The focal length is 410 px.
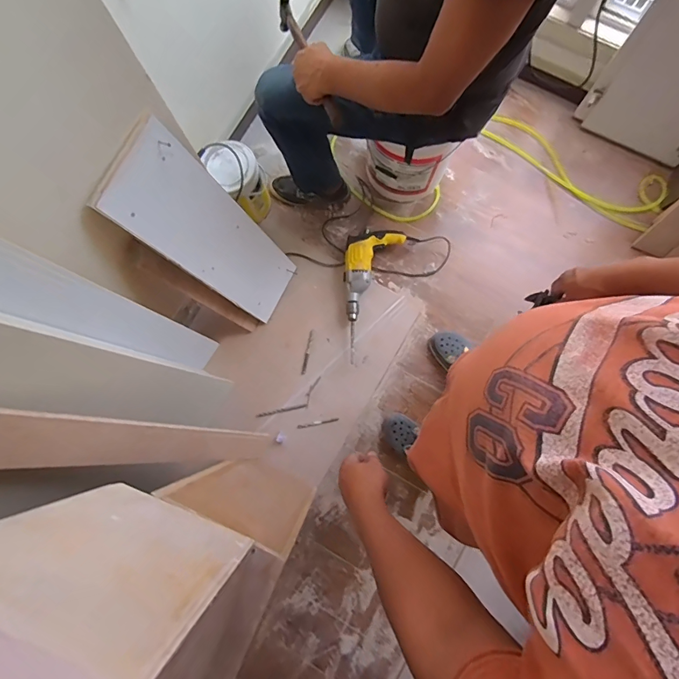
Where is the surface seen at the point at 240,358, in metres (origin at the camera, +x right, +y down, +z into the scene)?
(-0.310, 0.058, 1.293)

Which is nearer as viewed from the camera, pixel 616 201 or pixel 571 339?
pixel 571 339

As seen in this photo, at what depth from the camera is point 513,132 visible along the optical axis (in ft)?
4.63

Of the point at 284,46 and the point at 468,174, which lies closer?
the point at 284,46

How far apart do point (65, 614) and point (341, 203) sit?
1272 mm

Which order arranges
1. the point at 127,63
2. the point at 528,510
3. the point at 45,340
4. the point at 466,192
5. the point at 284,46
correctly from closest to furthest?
the point at 528,510
the point at 45,340
the point at 127,63
the point at 284,46
the point at 466,192

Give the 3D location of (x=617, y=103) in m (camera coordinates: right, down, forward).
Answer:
(0.886, -0.754, 1.319)

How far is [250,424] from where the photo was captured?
1238 millimetres

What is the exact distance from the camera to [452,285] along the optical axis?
4.444 ft

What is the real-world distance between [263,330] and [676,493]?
1.19 meters

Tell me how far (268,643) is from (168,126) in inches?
56.71

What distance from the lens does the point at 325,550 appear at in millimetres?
1256

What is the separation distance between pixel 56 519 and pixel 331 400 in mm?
869

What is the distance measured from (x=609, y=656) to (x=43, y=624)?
15.74 inches

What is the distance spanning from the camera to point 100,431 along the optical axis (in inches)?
26.39

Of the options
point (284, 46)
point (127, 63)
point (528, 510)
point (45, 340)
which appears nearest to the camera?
point (528, 510)

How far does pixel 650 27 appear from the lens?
1137 millimetres

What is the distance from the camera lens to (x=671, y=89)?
1.22m

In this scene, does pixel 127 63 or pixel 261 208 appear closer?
pixel 127 63

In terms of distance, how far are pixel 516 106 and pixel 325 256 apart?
33.41 inches

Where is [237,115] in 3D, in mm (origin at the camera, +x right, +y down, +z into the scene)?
(-299, -656, 1214)

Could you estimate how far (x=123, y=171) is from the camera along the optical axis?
2.544 feet

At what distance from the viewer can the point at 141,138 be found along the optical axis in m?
0.78
